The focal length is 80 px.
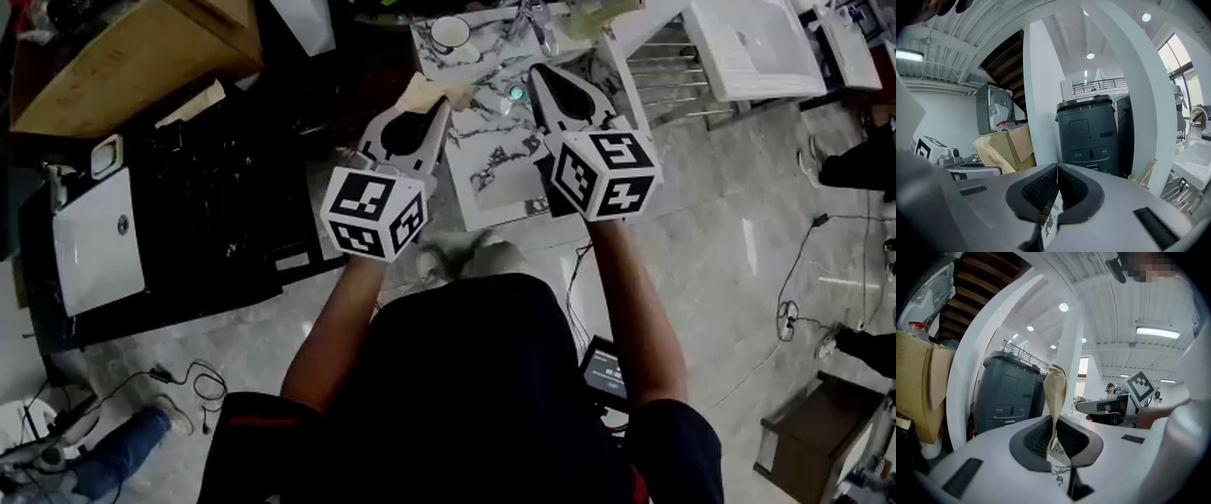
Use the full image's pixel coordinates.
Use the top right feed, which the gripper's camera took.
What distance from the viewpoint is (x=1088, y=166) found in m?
0.634

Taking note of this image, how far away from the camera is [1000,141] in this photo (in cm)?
56.0

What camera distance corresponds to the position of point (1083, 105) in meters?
0.616

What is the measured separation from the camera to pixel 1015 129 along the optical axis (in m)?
0.589

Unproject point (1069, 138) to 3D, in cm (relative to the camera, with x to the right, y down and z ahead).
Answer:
(13.7, 10.9, 67.9)

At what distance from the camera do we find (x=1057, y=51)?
3.468 metres

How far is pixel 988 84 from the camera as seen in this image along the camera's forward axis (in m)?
1.011

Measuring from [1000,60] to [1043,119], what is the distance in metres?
1.766

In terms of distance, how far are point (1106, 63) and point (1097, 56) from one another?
71.8 centimetres

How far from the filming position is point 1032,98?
2.203ft

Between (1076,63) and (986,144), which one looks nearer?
(986,144)

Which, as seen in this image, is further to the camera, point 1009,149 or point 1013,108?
point 1013,108

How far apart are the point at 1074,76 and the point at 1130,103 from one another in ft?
18.723

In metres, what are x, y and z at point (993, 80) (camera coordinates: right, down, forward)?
(-1.531, -1.140, 1.593)

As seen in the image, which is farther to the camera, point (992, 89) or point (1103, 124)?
point (992, 89)

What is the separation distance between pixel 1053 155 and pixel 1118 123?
0.905m

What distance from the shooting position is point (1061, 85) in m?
1.859

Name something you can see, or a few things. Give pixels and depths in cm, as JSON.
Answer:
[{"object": "dark grey bin", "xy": [1091, 129], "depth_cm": 61.2}]
